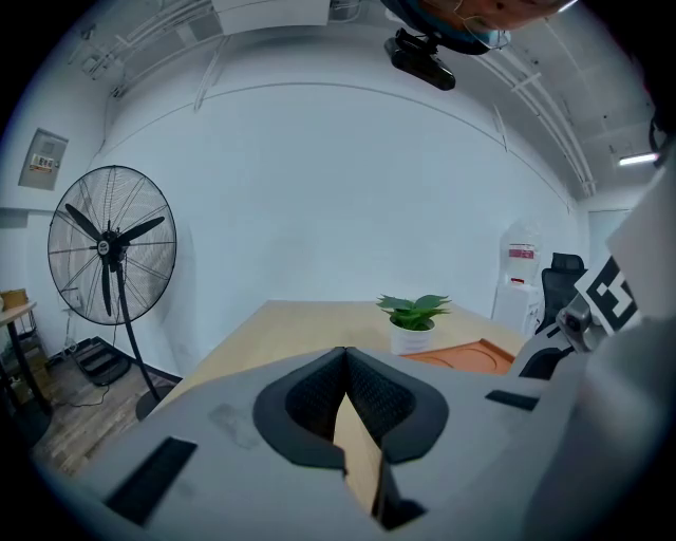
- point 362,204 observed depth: 763 mm
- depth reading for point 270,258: 740 mm
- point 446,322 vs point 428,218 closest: Point 446,322
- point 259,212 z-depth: 709 mm
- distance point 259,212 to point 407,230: 763 mm
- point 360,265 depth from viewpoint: 795 mm
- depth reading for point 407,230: 804 mm
